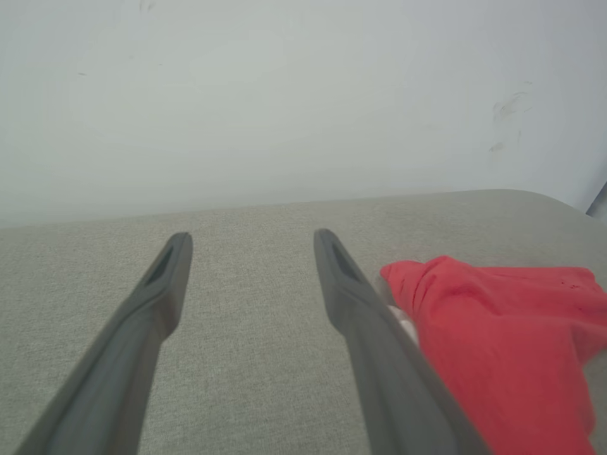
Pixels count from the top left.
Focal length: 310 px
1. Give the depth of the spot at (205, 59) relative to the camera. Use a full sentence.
The spot at (205, 59) appears at a camera distance of 18.2 inches.
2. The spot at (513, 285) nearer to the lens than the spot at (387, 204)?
yep
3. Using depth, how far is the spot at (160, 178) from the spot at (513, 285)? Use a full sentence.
The 3D distance between the spot at (160, 178) and the spot at (513, 285) comes to 21.1 inches.
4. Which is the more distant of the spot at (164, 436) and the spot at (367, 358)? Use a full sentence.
Between the spot at (367, 358) and the spot at (164, 436), the one that lies farther from the camera is the spot at (164, 436).
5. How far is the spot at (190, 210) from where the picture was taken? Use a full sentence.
The distance between the camera and the spot at (190, 210) comes out to 23.4 inches.
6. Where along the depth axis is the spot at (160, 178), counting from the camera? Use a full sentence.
The picture puts the spot at (160, 178) at a depth of 21.3 inches.
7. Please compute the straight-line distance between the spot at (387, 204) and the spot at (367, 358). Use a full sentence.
The 3D distance between the spot at (387, 204) and the spot at (367, 358) comes to 17.5 inches.
